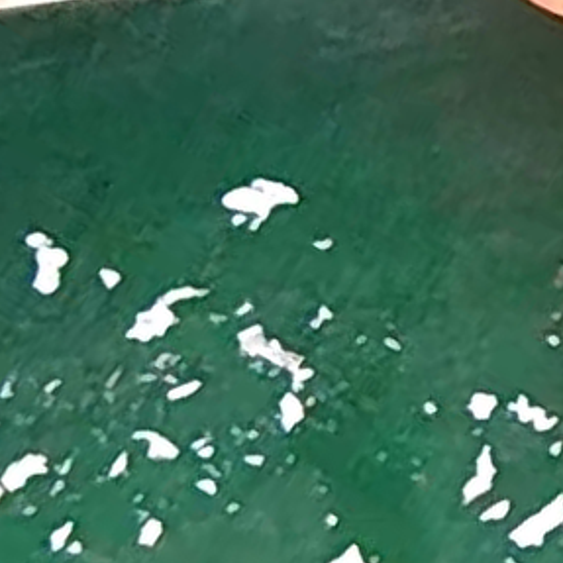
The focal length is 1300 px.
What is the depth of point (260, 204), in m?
0.831
